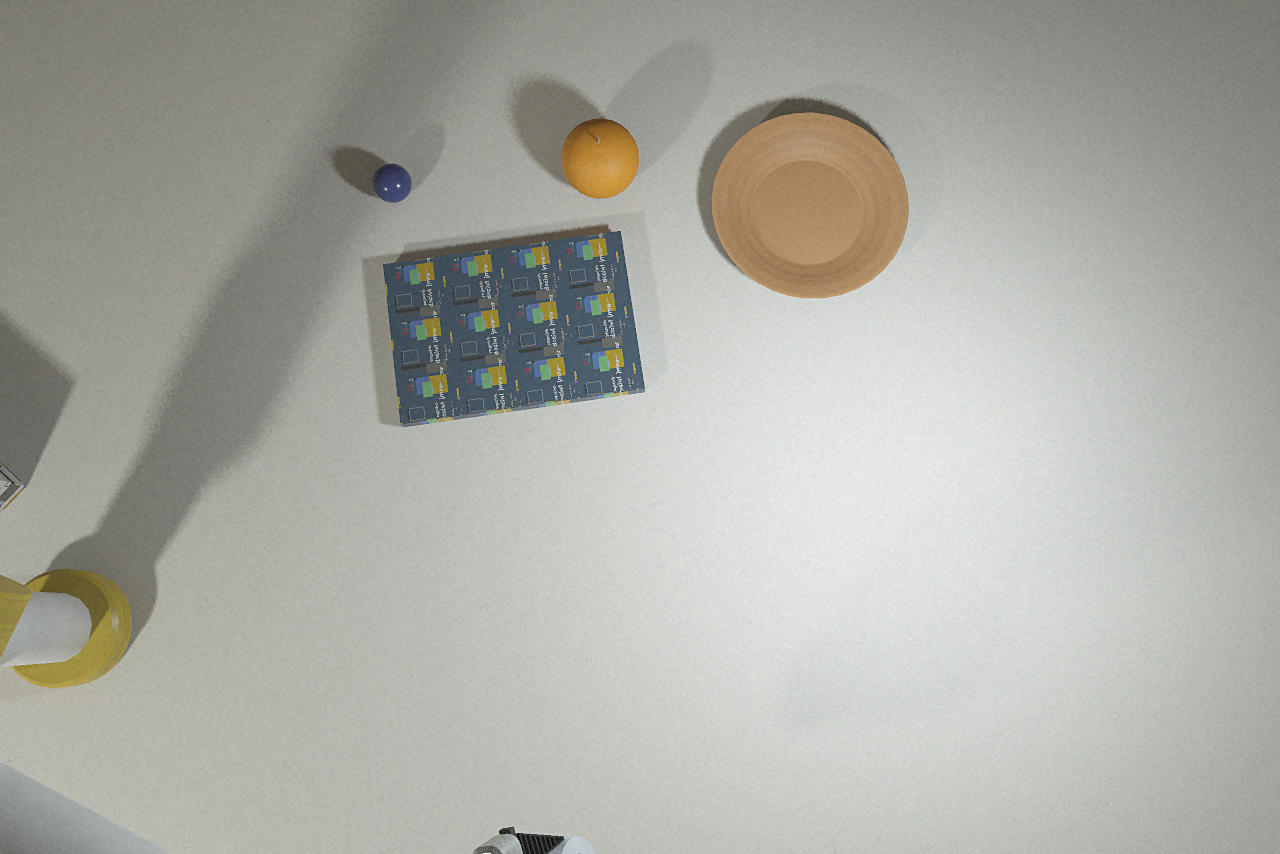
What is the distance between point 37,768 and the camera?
3.211ft

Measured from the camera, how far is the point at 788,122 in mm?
1076

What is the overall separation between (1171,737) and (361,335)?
0.883 m

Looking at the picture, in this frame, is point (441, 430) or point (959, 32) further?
point (959, 32)

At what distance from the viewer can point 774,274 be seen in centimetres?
105.3

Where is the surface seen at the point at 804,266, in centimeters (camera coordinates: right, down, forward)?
(16.9, -16.5, 106.5)

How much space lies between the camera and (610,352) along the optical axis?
1035 millimetres

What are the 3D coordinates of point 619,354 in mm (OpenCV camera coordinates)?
(-20, -72, 1035)

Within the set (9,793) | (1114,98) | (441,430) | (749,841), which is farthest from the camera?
(1114,98)

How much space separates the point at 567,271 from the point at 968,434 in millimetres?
436

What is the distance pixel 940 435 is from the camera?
40.88 inches

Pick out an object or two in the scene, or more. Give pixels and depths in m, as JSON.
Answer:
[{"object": "ball", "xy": [392, 183], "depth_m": 1.046}, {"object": "plate", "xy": [810, 205], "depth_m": 1.078}]

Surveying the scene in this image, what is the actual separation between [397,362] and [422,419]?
0.210 feet

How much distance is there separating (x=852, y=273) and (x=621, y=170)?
255 millimetres

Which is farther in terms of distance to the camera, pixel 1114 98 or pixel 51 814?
pixel 1114 98

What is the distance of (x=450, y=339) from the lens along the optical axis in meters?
1.037

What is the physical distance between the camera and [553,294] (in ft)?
3.431

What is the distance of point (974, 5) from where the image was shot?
1.125 m
